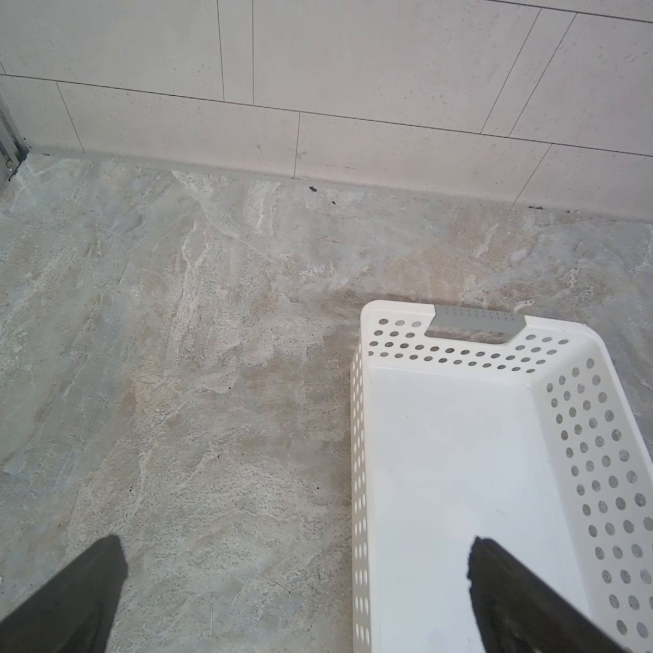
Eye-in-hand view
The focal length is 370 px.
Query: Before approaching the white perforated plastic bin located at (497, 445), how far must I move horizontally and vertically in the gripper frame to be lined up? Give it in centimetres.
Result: The gripper should go 18.0 centimetres right and 15.1 centimetres down.
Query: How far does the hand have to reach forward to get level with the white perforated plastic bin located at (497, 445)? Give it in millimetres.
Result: About 193 millimetres along the axis.
